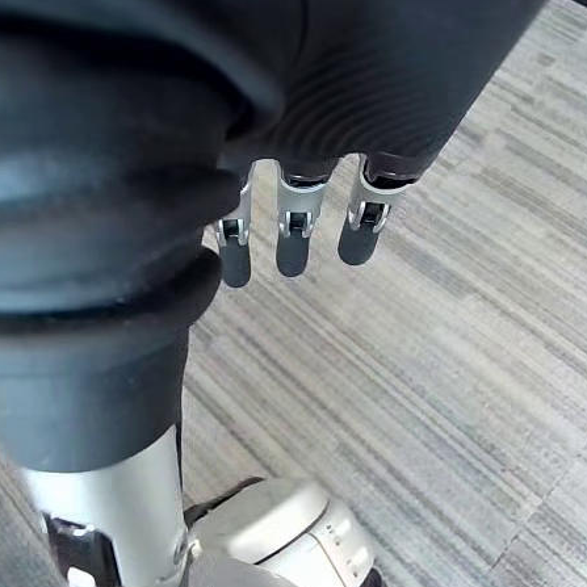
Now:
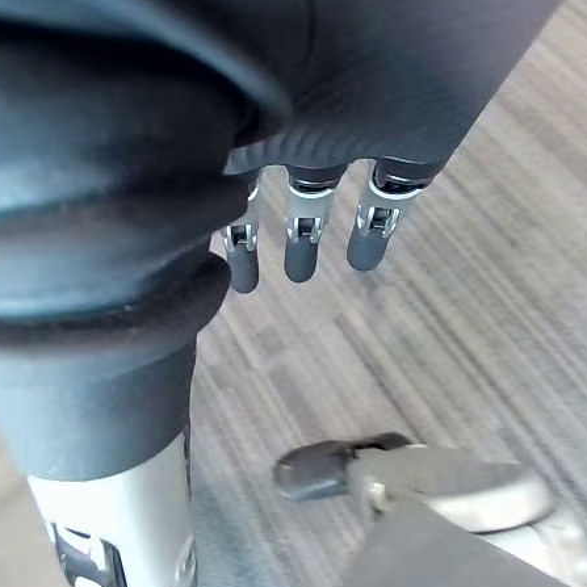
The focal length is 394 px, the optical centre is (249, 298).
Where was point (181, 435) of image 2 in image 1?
on the gripper
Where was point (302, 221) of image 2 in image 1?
moved
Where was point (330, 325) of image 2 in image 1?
hidden
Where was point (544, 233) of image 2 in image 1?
[335, 265]
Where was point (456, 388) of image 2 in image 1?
[294, 419]
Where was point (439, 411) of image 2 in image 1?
[284, 446]
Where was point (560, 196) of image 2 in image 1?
[340, 233]
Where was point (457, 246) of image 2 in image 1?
[270, 288]
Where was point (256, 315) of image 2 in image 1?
hidden
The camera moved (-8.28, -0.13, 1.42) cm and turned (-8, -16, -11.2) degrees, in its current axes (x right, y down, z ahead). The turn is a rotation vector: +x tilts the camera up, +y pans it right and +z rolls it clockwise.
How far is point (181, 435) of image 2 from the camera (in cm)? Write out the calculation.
In image 1: it moves with the camera, so can't triangulate
Depth ≈ 7.1 cm
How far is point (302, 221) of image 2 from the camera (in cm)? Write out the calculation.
In image 1: it moved, so can't triangulate
Depth ≈ 17.0 cm
